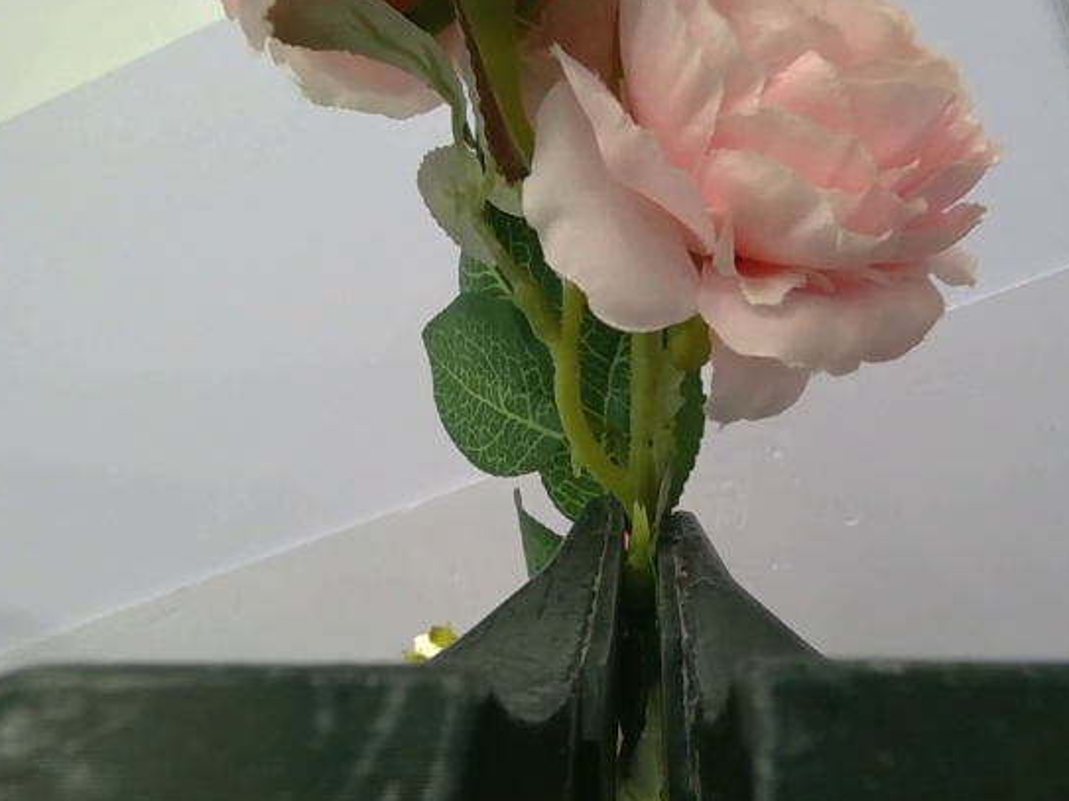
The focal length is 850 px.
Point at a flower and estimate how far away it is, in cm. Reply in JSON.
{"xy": [754, 176], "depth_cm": 9.3}
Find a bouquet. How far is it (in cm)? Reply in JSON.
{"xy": [697, 180], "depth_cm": 9.4}
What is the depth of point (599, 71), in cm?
10.1
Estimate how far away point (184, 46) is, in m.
0.58
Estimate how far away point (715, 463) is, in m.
0.56
